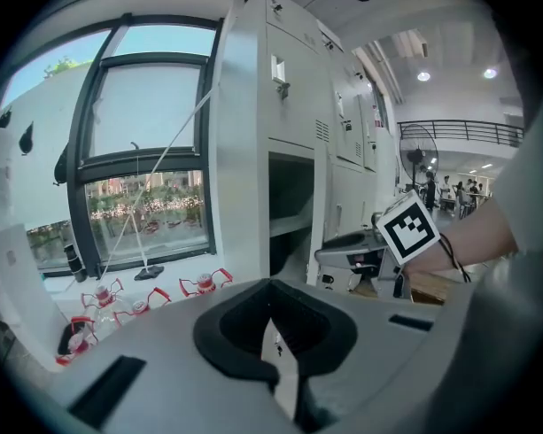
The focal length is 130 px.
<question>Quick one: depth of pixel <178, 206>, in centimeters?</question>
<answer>Estimated at 80.4 centimeters.</answer>
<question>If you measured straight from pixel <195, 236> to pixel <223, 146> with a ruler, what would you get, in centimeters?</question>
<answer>About 71.4 centimeters, straight-line.</answer>
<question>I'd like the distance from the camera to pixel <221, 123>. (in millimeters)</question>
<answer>Its depth is about 477 millimeters.</answer>
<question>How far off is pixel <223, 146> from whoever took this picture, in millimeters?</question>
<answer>About 465 millimeters.</answer>
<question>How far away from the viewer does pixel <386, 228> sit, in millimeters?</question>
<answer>Maybe 135 millimeters.</answer>
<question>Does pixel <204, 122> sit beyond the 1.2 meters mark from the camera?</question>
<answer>Nope</answer>
